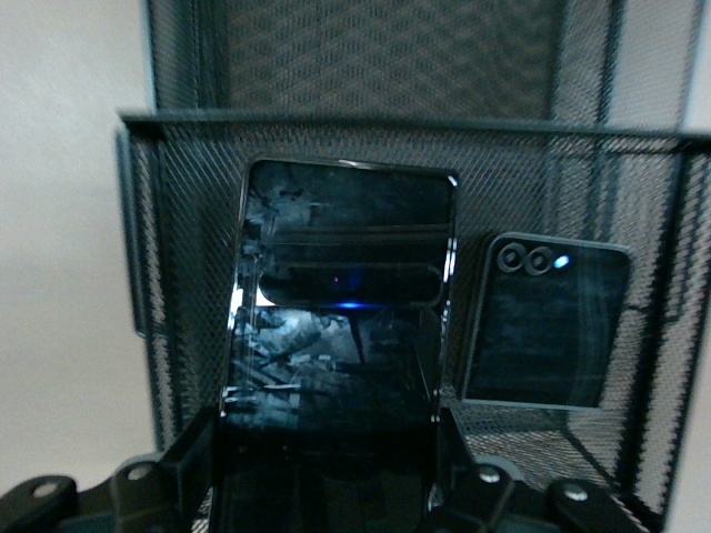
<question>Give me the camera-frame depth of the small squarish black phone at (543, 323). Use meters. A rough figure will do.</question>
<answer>Roughly 0.20 meters.</answer>
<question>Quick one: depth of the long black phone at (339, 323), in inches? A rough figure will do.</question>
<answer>Maybe 6 inches.</answer>
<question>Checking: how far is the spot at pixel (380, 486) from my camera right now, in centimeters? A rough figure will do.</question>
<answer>14 centimeters.</answer>
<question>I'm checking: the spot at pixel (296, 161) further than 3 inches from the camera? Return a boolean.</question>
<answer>true</answer>
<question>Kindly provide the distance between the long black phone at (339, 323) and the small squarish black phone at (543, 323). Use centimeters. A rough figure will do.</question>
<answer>It comes to 11 centimeters.</answer>
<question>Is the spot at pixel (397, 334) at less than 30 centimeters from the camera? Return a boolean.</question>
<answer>true</answer>
